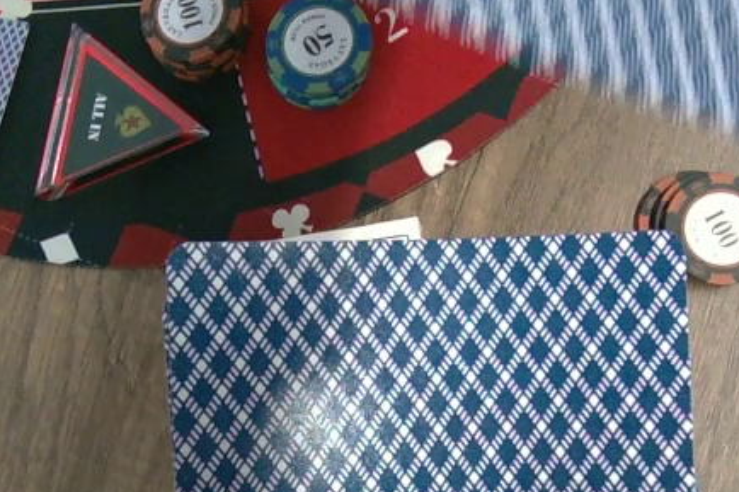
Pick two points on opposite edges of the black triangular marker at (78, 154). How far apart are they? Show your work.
True span ~ 6.0 cm
Endpoints: (44, 197), (141, 78)
Span in the image = sqrt((141 - 44)**2 + (197 - 78)**2) = 154 px
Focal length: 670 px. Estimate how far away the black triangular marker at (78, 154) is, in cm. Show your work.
Depth = focal length * true span / span in the image = 670 * 6.0 / 154 = 26.1 cm
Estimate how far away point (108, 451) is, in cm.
25.4
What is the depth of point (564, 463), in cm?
7.8
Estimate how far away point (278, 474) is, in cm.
7.6
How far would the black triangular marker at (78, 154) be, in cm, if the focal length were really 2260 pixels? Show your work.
Depth = focal length * true span / span in the image = 2260 * 6.0 / 154 = 88.1 cm
